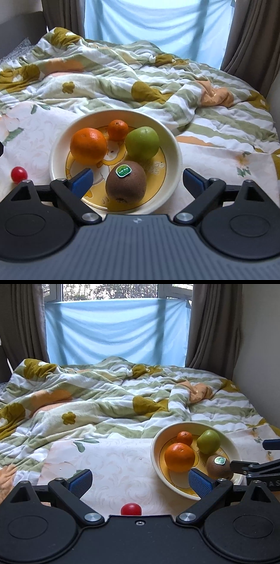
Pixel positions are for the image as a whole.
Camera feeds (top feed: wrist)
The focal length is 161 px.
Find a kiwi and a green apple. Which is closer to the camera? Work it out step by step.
Kiwi: at (126, 185), depth ≈ 17.8 cm
Green apple: at (142, 142), depth ≈ 22.3 cm
Compare the depths: 17.8 < 22.3
Closer: kiwi
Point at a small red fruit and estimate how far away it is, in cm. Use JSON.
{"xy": [19, 174], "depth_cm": 19.3}
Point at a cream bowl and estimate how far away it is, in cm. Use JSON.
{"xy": [169, 133], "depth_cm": 25.1}
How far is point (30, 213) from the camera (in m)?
0.05
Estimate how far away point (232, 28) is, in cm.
82.3
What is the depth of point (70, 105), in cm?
62.0
